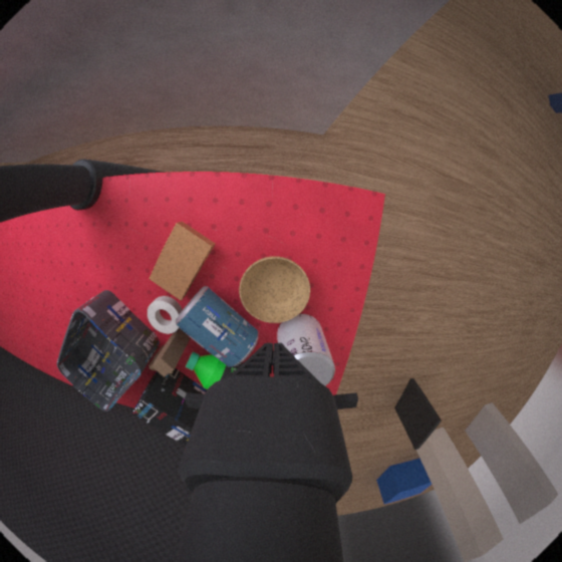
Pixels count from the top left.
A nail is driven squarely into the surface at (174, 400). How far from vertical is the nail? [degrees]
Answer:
90
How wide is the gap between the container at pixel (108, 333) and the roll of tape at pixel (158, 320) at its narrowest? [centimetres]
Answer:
2.7
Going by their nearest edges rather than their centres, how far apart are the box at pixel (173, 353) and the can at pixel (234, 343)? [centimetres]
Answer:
3.8
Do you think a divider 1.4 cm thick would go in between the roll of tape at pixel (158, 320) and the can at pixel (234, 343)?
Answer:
No.
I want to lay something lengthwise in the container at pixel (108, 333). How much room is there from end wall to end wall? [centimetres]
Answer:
23.1
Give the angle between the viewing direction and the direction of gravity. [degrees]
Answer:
20
